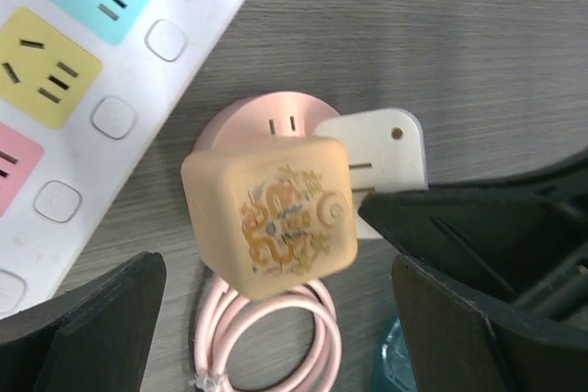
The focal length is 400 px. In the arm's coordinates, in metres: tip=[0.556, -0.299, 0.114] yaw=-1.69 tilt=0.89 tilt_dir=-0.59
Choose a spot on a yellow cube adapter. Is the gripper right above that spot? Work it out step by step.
Yellow cube adapter: pixel (272, 217)
Spot straight below the gripper: (276, 262)
Offset right in the picture ≈ -0.002 m
Offset up in the picture ≈ 0.018 m
Picture right, in the arm's axes = (cos(yaw), sin(yaw)) = (cos(-1.69), sin(-1.69)) = (-0.119, -0.993)
Picture up, in the arm's axes = (-sin(yaw), cos(yaw)) = (0.993, -0.119)
Move = offset right × picture right + offset up × picture up = -0.002 × (-0.119, -0.993) + 0.018 × (0.993, -0.119) = (0.018, 0.000) m
New position = tip + move = (0.556, -0.299) + (0.018, 0.000) = (0.574, -0.299) m
Distance to move = √(0.018² + 0.000²) = 0.018 m
Lined up (within 0.02 m)? 0.018 < 0.02, so yes
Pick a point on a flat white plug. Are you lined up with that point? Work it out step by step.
Flat white plug: pixel (377, 165)
Spot straight below the gripper: (276, 262)
Offset right in the picture ≈ 0.070 m
Offset up in the picture ≈ 0.037 m
Picture right, in the arm's axes = (cos(yaw), sin(yaw)) = (cos(-1.69), sin(-1.69)) = (-0.119, -0.993)
Picture up, in the arm's axes = (-sin(yaw), cos(yaw)) = (0.993, -0.119)
Move = offset right × picture right + offset up × picture up = 0.070 × (-0.119, -0.993) + 0.037 × (0.993, -0.119) = (0.028, -0.074) m
New position = tip + move = (0.556, -0.299) + (0.028, -0.074) = (0.584, -0.373) m
Distance to move = √(0.028² + (-0.074)²) = 0.079 m
Lined up (within 0.02 m)? 0.079 ≥ 0.02, so no
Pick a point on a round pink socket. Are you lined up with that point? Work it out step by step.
Round pink socket: pixel (267, 121)
Spot straight below the gripper: (276, 262)
Offset right in the picture ≈ 0.025 m (as if seen from straight overhead; perspective puts the point's pixel left of the landing spot)
Offset up in the picture ≈ 0.058 m
Picture right, in the arm's axes = (cos(yaw), sin(yaw)) = (cos(-1.69), sin(-1.69)) = (-0.119, -0.993)
Picture up, in the arm's axes = (-sin(yaw), cos(yaw)) = (0.993, -0.119)
Move = offset right × picture right + offset up × picture up = 0.025 × (-0.119, -0.993) + 0.058 × (0.993, -0.119) = (0.055, -0.032) m
New position = tip + move = (0.556, -0.299) + (0.055, -0.032) = (0.611, -0.331) m
Distance to move = √(0.055² + (-0.032)²) = 0.064 m
Lined up (within 0.02 m)? 0.064 ≥ 0.02, so no
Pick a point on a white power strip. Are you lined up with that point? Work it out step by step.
White power strip: pixel (62, 121)
Spot straight below the gripper: (276, 262)
Offset right in the picture ≈ -0.067 m
Offset up in the picture ≈ 0.054 m
Picture right, in the arm's axes = (cos(yaw), sin(yaw)) = (cos(-1.69), sin(-1.69)) = (-0.119, -0.993)
Picture up, in the arm's axes = (-sin(yaw), cos(yaw)) = (0.993, -0.119)
Move = offset right × picture right + offset up × picture up = -0.067 × (-0.119, -0.993) + 0.054 × (0.993, -0.119) = (0.062, 0.060) m
New position = tip + move = (0.556, -0.299) + (0.062, 0.060) = (0.618, -0.239) m
Distance to move = √(0.062² + 0.060²) = 0.086 m
Lined up (within 0.02 m)? 0.086 ≥ 0.02, so no
